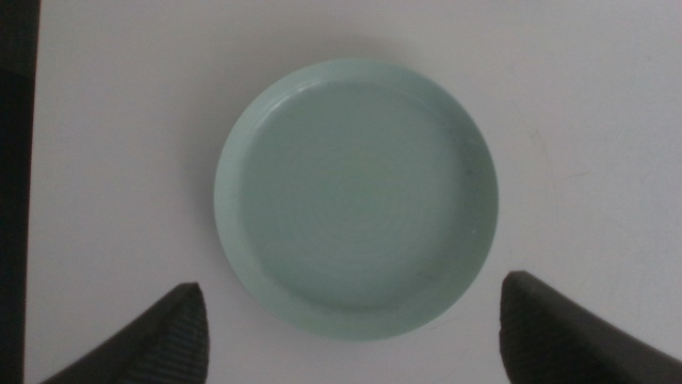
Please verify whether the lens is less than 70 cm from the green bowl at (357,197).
Yes.
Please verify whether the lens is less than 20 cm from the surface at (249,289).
No.
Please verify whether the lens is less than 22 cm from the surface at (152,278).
No.
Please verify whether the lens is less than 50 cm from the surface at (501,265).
Yes.
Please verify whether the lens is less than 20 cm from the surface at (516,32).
No.
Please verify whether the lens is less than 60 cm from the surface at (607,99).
Yes.
